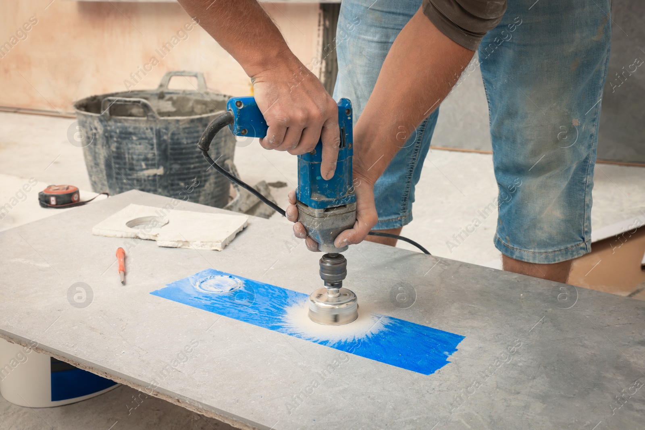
Q: What's the 3D distance the gray plastic bucket at pixel (155,141) to the blue masking tape at pixel (297,323)?
1: 19 inches
2: 38 inches
A: 2
Q: Give an estimate of the overall length of the blue core drill.
1: 2 inches
2: 4 inches
3: 7 inches
4: 12 inches
A: 4
Q: Can I get the width of the gray plastic bucket at pixel (155,141)?
1: 48 inches
2: 15 inches
3: 85 inches
4: 27 inches
A: 2
Q: Between the cut tile piece and the blue masking tape, which object is physically bigger?
1: the cut tile piece
2: the blue masking tape
A: 2
Q: which one closer to camera, the gray plastic bucket at pixel (155,141) or the blue core drill?
1: the gray plastic bucket
2: the blue core drill
A: 2
Q: The length of the diamond core bit is what?
1: 2 inches
2: 1 inch
3: 4 inches
4: 6 inches
A: 3
Q: Could you work out the distance between the blue core drill at pixel (311,203) and the cut tile piece at pixel (173,226)?
1: 8 inches
2: 15 inches
3: 30 inches
A: 2
Q: Compared to 5 inches, is the diamond core bit wider?
1: No
2: Yes
A: 1
